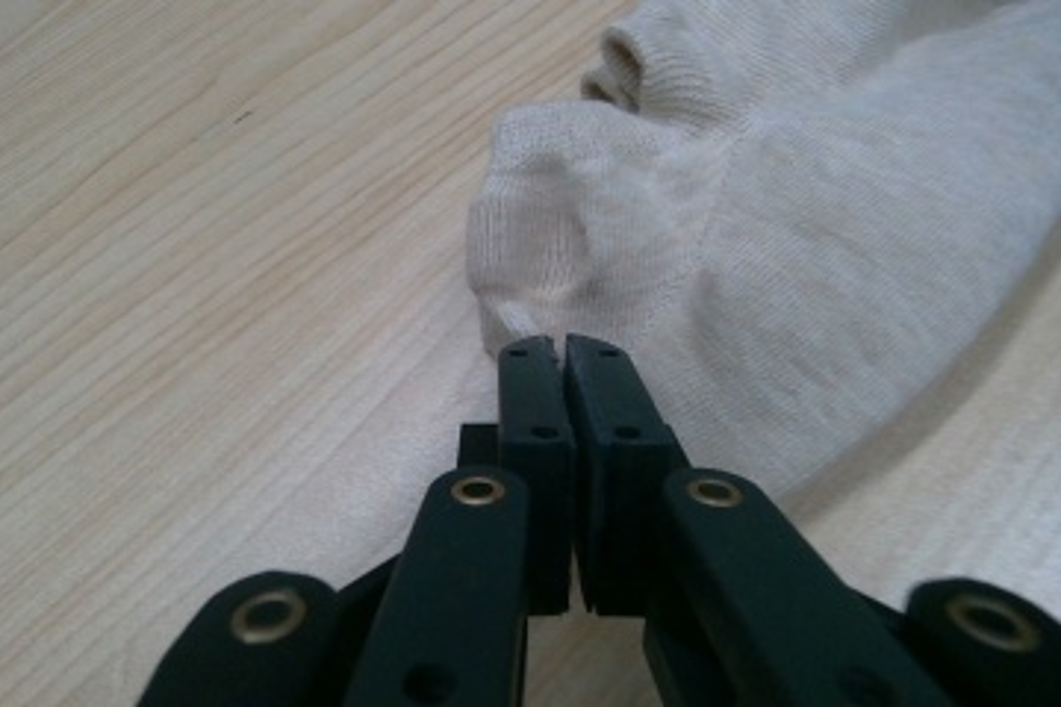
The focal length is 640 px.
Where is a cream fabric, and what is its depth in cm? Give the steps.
Pixel: (770, 213)
Edges: (470, 247), (1038, 247)
Size in the image = 1038 - 470 = 568 px
Actual size ≈ 8.7 cm
Depth = focal length · actual size / size in the image = 640 · 8.7 / 568 = 9.8 cm
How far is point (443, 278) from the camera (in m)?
0.14
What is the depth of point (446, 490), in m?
0.07
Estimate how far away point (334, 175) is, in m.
0.16
